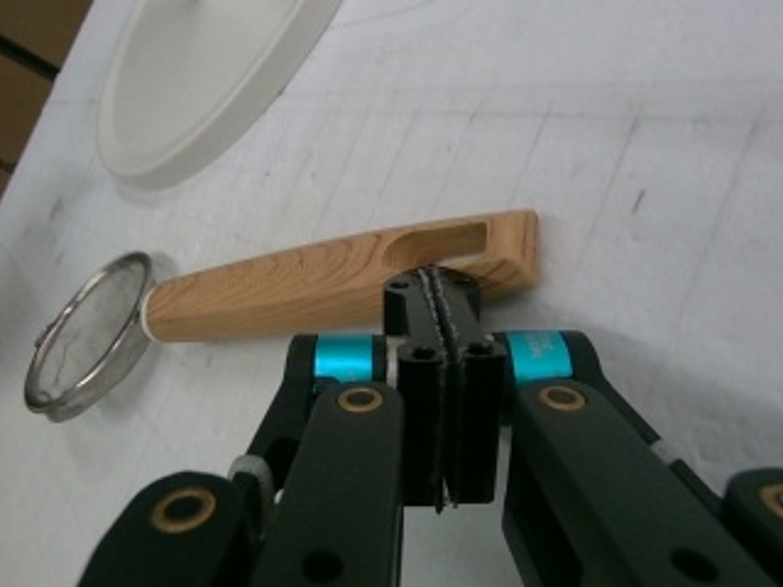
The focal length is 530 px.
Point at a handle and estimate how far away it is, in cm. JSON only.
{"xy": [304, 287], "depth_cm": 11.3}
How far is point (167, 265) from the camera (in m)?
0.21
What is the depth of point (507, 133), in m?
0.12
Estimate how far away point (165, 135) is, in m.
0.23
